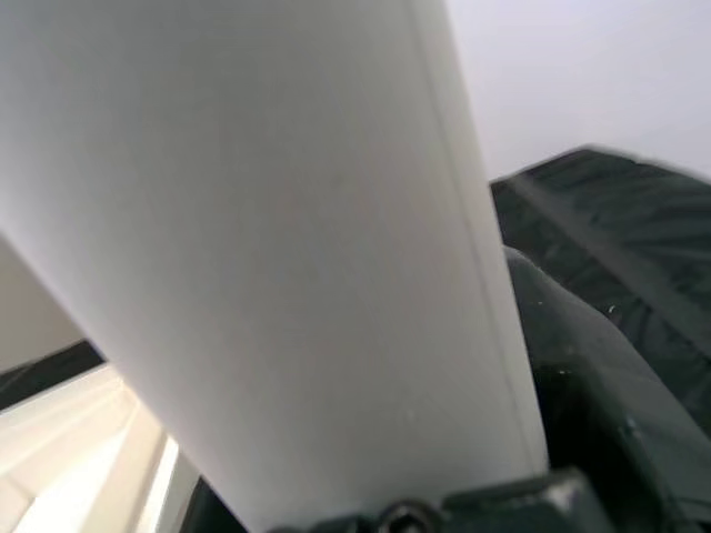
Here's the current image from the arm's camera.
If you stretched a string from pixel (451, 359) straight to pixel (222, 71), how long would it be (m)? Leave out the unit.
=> 0.042
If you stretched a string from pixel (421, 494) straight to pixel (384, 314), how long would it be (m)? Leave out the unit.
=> 0.031
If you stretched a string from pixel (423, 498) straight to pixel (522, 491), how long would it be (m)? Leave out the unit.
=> 0.015
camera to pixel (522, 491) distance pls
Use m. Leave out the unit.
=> 0.059
